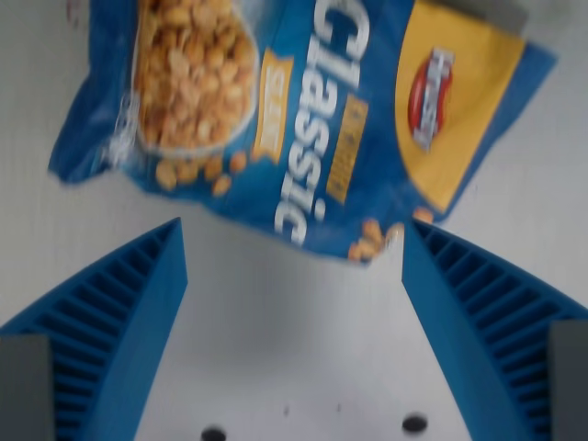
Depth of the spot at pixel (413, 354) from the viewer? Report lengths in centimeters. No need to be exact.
about 36 cm

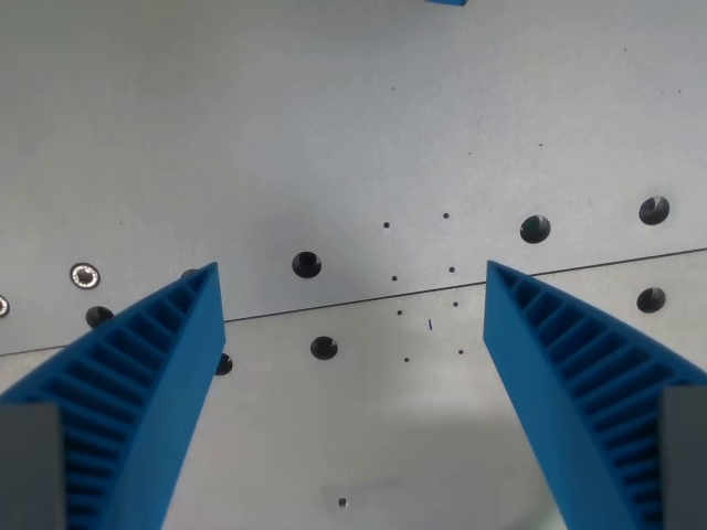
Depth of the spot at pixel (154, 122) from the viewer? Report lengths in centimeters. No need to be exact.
about 37 cm

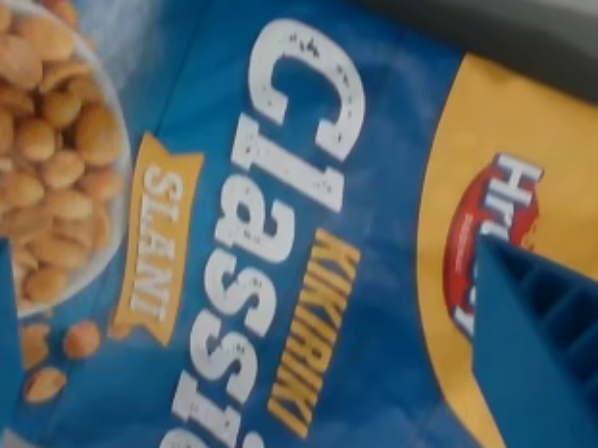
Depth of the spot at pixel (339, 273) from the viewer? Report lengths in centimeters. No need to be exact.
about 28 cm

